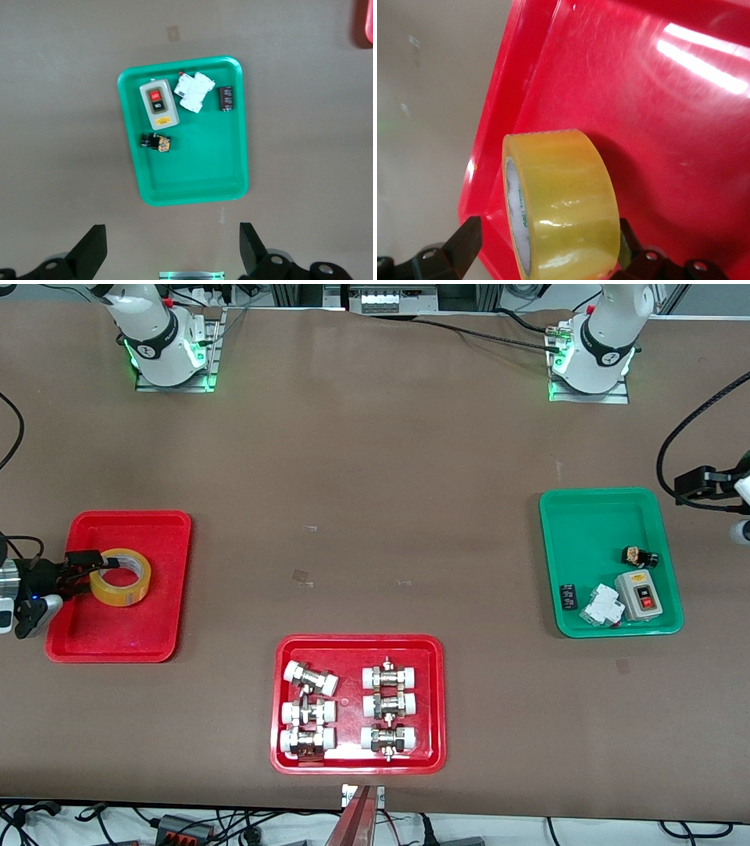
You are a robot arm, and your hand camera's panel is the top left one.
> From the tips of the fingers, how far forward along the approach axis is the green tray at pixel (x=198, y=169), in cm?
39.3cm
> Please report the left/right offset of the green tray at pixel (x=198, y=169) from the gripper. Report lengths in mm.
Right 35mm
